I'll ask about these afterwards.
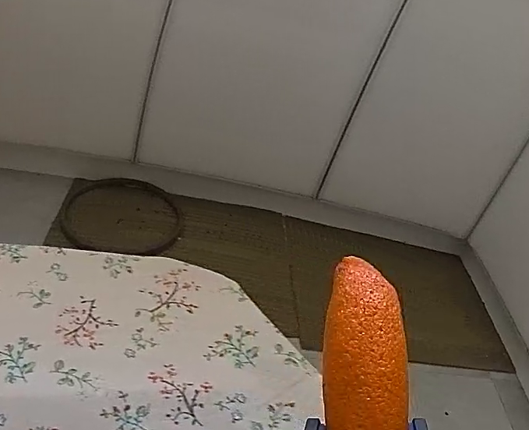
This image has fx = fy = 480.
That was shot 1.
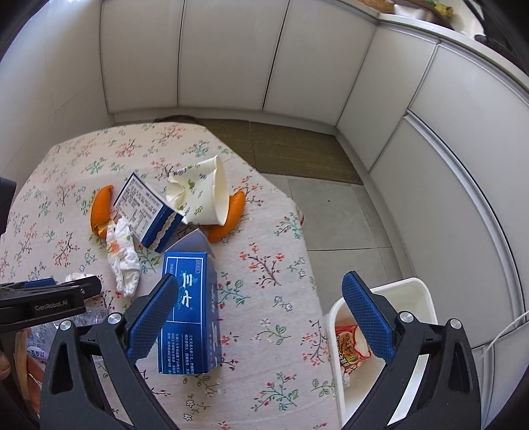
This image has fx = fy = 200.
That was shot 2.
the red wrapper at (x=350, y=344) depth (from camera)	352 mm
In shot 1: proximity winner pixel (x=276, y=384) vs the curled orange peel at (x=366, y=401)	the curled orange peel at (x=366, y=401)
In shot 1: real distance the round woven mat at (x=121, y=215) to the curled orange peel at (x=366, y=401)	931 mm
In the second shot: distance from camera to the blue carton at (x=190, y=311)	145 mm
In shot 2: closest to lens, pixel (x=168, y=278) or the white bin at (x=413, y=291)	pixel (x=168, y=278)
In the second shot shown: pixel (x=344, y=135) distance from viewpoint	902 mm
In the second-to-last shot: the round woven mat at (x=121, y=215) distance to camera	975 mm
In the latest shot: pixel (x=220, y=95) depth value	790 mm
